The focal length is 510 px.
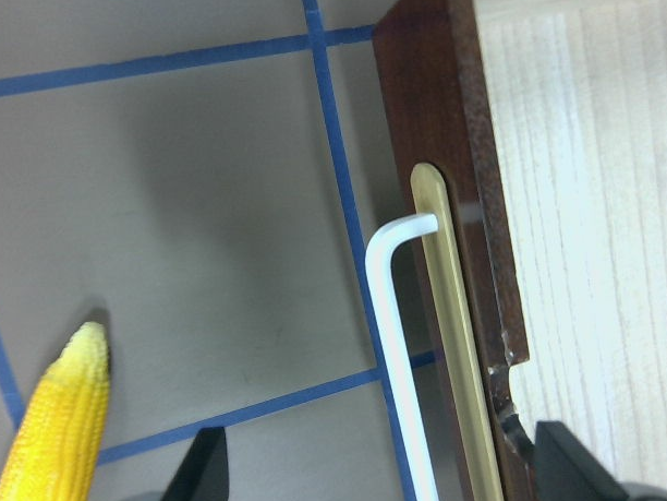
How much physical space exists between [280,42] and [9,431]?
12.11 inches

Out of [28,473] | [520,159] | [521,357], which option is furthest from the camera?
[28,473]

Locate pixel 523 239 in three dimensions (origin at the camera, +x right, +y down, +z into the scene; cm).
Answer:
(10.4, -0.6, 27.5)

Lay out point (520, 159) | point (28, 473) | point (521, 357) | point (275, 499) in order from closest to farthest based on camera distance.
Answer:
point (521, 357), point (520, 159), point (28, 473), point (275, 499)

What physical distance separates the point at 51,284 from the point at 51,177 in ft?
0.218

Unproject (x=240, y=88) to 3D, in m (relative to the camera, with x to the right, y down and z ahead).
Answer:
(-0.061, -0.106, 0.332)

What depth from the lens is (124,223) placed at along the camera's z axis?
325mm

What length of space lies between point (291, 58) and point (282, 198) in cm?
9.3

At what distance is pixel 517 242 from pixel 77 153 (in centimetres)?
26.6

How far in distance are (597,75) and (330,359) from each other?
9.71 inches

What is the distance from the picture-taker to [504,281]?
0.203m

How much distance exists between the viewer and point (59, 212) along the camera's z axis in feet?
1.032

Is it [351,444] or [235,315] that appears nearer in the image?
[235,315]

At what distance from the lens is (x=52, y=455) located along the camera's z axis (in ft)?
0.962

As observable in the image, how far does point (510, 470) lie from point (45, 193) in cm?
30.1

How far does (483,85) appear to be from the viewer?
19.3cm

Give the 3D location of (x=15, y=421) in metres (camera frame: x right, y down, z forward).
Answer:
(-0.204, 0.110, 0.324)

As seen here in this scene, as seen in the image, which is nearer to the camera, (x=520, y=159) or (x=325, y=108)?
(x=520, y=159)

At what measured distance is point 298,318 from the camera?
1.180ft

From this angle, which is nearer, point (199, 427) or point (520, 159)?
point (520, 159)

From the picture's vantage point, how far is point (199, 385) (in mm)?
348

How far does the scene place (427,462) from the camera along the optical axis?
25.1cm

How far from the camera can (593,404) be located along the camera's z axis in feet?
0.976
